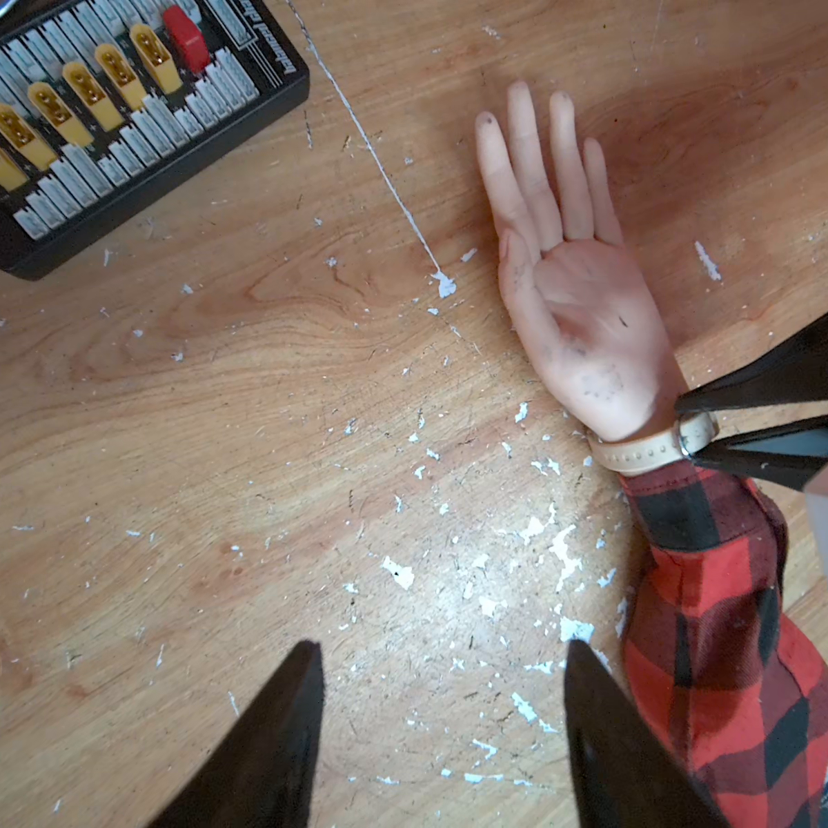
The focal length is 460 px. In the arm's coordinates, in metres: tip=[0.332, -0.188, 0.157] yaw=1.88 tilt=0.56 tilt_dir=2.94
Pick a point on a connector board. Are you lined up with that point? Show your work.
Connector board: at (80, 110)
Where the gripper would land: (355, 513)
Offset right in the image: about -0.109 m
Offset up in the image: about 0.156 m
Image right, in the arm's axes = (cos(yaw), sin(yaw)) = (cos(1.88), sin(1.88)) = (-0.304, 0.953)
Image up, in the arm's axes = (-sin(yaw), cos(yaw)) = (-0.953, -0.304)
Move = offset right * image right + offset up * image up = -0.109 * (-0.304, 0.953) + 0.156 * (-0.953, -0.304) = (-0.116, -0.151) m
New position = tip + move = (0.332, -0.188) + (-0.116, -0.151) = (0.216, -0.339) m
Length of the move = sqrt((-0.116)^2 + (-0.151)^2) = 0.190 m
Lined up (within 0.02 m)? 0.190 >= 0.02, so no
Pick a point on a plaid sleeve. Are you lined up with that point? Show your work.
Plaid sleeve: at (733, 685)
Where the gripper would land: (355, 513)
Offset right in the image: about 0.176 m
Offset up in the image: about -0.079 m
Image right, in the arm's axes = (cos(yaw), sin(yaw)) = (cos(1.88), sin(1.88)) = (-0.304, 0.953)
Image up, in the arm's axes = (-sin(yaw), cos(yaw)) = (-0.953, -0.304)
Move = offset right * image right + offset up * image up = 0.176 * (-0.304, 0.953) + (-0.079) * (-0.953, -0.304) = (0.022, 0.192) m
New position = tip + move = (0.332, -0.188) + (0.022, 0.192) = (0.354, 0.004) m
Length of the move = sqrt(0.022^2 + 0.192^2) = 0.193 m
Lined up (within 0.02 m)? 0.193 >= 0.02, so no
